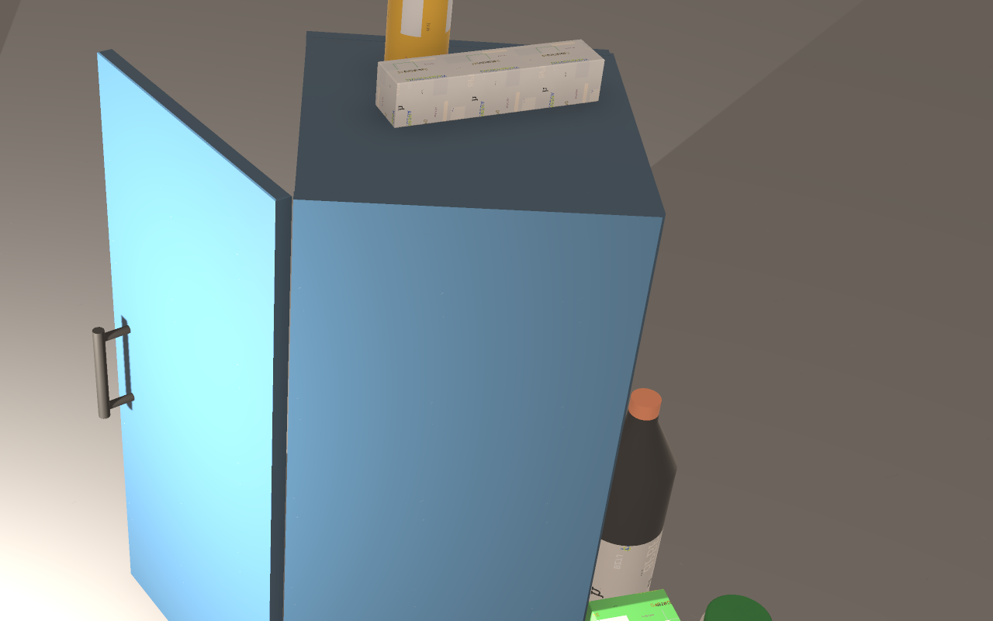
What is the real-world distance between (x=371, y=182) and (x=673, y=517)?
2.597 ft

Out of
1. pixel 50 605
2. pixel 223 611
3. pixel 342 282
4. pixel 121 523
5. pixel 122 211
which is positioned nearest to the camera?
pixel 342 282

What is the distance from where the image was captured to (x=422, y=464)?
3.871 feet

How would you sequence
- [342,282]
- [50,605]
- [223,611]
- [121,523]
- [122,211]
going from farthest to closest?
1. [121,523]
2. [50,605]
3. [223,611]
4. [122,211]
5. [342,282]

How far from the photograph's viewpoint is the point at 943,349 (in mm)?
2049

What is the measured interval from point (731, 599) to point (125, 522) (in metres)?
0.678

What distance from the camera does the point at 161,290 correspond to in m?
1.233

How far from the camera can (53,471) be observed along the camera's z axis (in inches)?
65.23

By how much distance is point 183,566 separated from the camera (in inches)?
55.18

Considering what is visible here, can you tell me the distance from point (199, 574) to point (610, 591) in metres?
0.417

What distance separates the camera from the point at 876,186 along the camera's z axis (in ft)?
7.973

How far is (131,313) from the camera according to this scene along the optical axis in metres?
1.303

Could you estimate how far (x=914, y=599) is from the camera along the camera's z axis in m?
1.629

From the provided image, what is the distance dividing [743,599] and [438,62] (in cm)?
65.7

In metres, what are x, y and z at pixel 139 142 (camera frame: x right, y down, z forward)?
(-0.295, -0.139, 1.174)

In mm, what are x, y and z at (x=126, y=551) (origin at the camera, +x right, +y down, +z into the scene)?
(-408, 265, 1566)

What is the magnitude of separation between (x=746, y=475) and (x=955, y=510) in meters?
0.260

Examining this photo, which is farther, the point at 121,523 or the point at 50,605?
the point at 121,523

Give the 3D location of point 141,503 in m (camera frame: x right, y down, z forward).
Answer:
(-0.360, 0.195, 1.440)

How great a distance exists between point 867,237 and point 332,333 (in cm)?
140.0

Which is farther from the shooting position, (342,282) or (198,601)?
(198,601)

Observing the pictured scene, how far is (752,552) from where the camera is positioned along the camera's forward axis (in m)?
1.666
